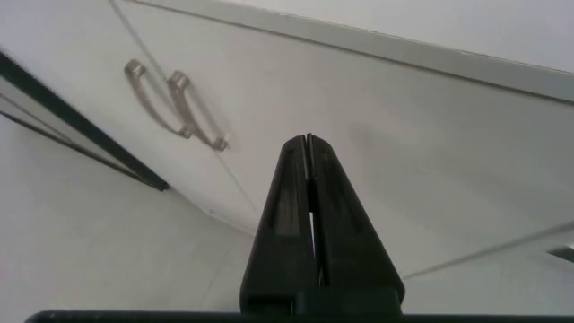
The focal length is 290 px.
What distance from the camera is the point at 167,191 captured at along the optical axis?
1004 millimetres

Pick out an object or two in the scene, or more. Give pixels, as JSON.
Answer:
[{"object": "handles", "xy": [178, 100]}]

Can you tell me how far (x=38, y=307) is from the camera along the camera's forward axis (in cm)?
92.0
